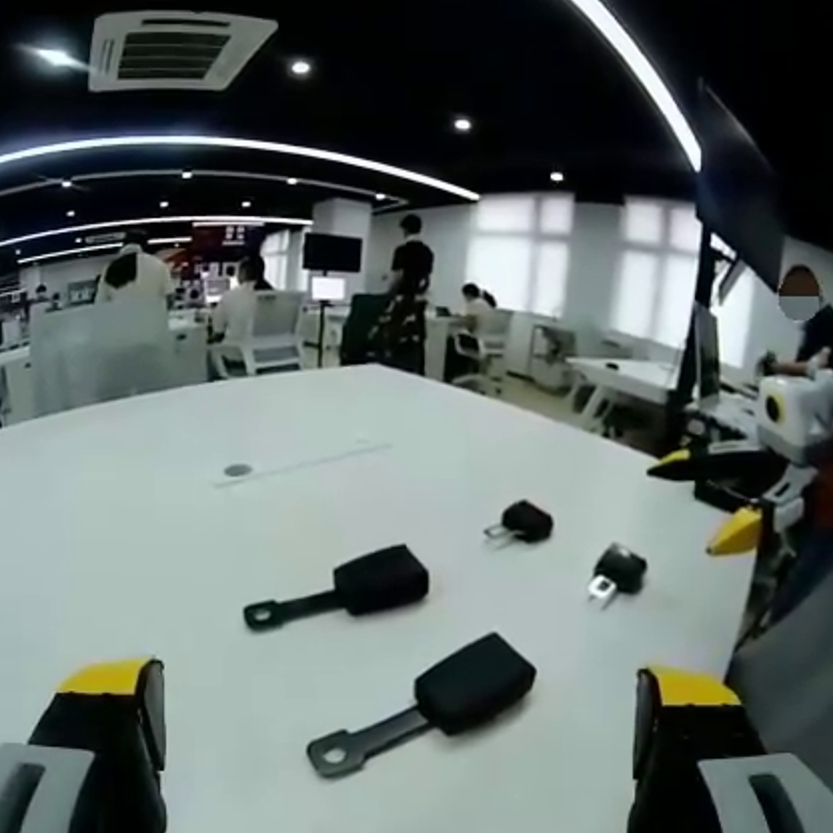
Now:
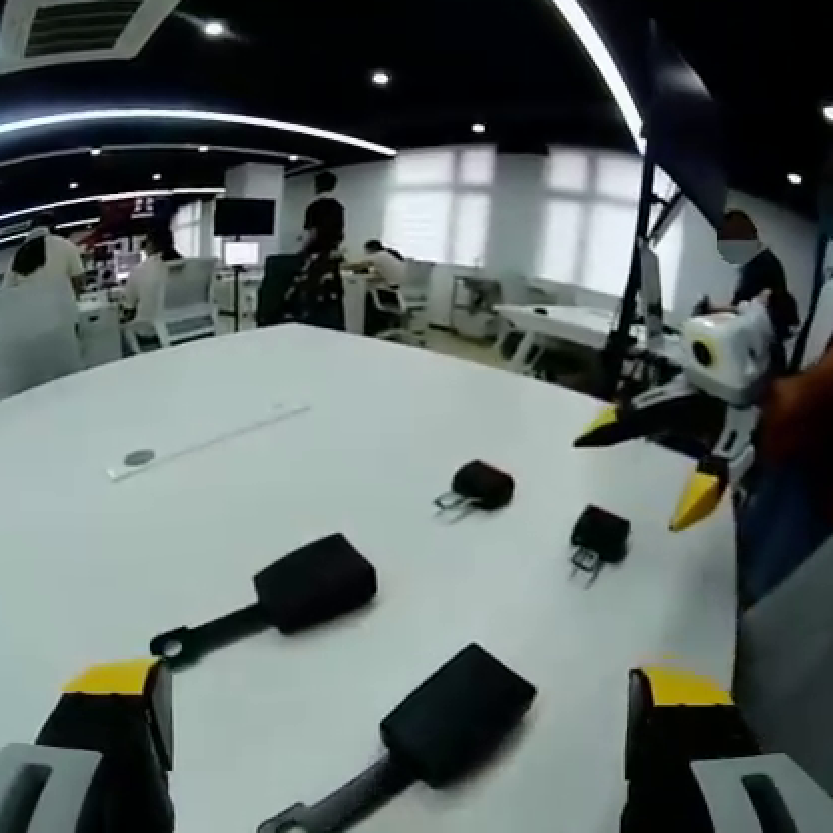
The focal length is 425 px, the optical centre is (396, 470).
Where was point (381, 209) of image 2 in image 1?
[464, 253]
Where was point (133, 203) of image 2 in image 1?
[223, 230]
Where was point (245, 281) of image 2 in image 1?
[330, 315]
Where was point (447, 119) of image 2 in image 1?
[526, 165]
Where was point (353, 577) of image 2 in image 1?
[410, 578]
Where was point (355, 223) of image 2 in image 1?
[439, 266]
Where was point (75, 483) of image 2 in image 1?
[178, 485]
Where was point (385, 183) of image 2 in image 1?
[468, 227]
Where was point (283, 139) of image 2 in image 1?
[369, 177]
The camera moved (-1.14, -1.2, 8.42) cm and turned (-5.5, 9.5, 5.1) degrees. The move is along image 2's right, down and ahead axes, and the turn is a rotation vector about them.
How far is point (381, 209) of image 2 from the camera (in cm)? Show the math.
Match in image 1: (464, 253)
Lens distortion: too large to triangulate
Depth by eye ≈ 459.5 cm
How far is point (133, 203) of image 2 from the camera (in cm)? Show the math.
Match in image 1: (223, 230)
Lens distortion: too large to triangulate
Depth by eye ≈ 219.2 cm
